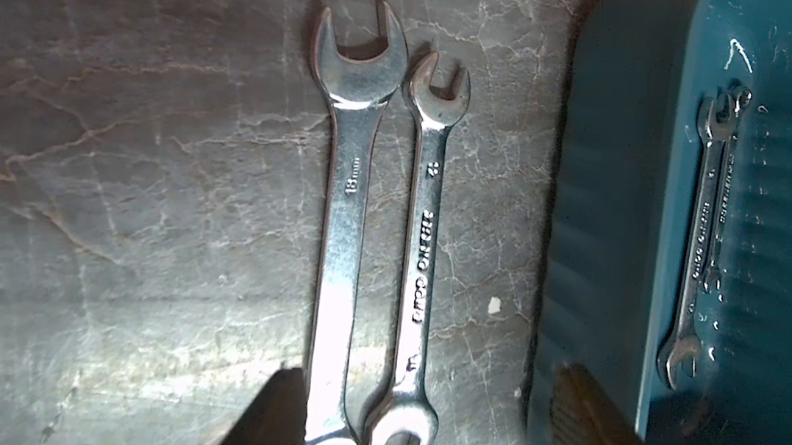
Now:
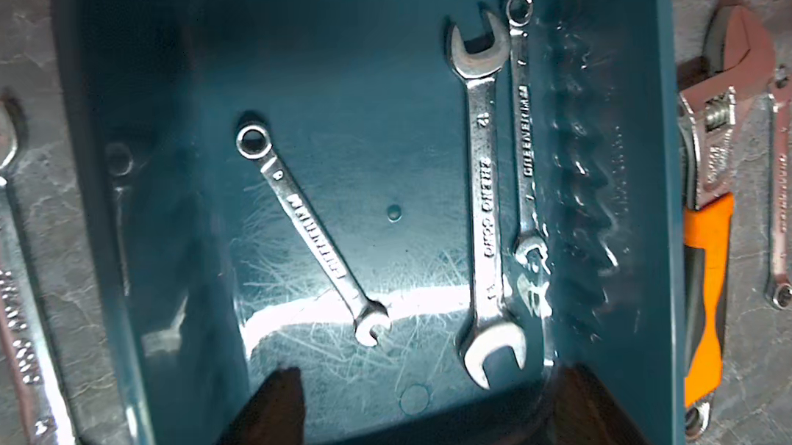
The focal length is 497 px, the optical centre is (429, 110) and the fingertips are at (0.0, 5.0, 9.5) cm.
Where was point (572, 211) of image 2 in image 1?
[748, 255]
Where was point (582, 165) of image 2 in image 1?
[763, 220]
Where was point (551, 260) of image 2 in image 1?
[722, 291]
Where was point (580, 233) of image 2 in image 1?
[757, 272]
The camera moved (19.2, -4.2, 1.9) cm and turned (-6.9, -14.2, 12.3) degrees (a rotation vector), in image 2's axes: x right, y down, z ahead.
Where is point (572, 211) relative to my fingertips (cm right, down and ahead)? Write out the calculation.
Match in image 1: (748, 255)
Lens distortion: small
Corrected for the turn = (748, 255) rotated by (6.9, 14.2, -12.3) degrees = (973, 118)
Parallax in x = 973 − 572 = 401 px
Pixels from centre = 973 − 429 = 544 px
Depth = (focal length × move right − pixels from centre × move ahead) / parallax = (497 × 19.2 − 544 × 1.9) / 401 = (9542.4 − 1033.6) / 401 = 8508.8 / 401 = 21.2 cm
Right of the camera ≈ 6.1 cm
Down from the camera ≈ 4.0 cm
Offset = (right, down, depth) − fingertips = (6.1, 4.0, 21.2) − (0.0, 5.0, 9.5) = (6.1, -1.0, 11.7) cm
If I closed now, would that point be between the fingertips? no
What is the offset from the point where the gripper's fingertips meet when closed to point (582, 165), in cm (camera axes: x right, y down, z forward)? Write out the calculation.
Match in image 1: (763, 220)
Lens distortion: small
Corrected for the turn = (763, 220) rotated by (6.9, 14.2, -12.3) degrees = (990, 73)
Parallax in x = 990 − 582 = 408 px
Pixels from centre = 990 − 429 = 561 px
Depth = (focal length × move right − pixels from centre × move ahead) / parallax = (497 × 19.2 − 561 × 1.9) / 408 = (9542.4 − 1065.9) / 408 = 8476.5 / 408 = 20.8 cm
Right of the camera = (x − centre x) × depth / focal length = (582 − 429) × 20.8 / 497 = 6.4 cm
Down from the camera = (y − centre y) × depth / focal length = (165 − 110) × 20.8 / 497 = 2.3 cm
Offset = (right, down, depth) − fingertips = (6.4, 2.3, 20.8) − (0.0, 5.0, 9.5) = (6.4, -2.7, 11.3) cm
If I closed now, would that point be between the fingertips? no
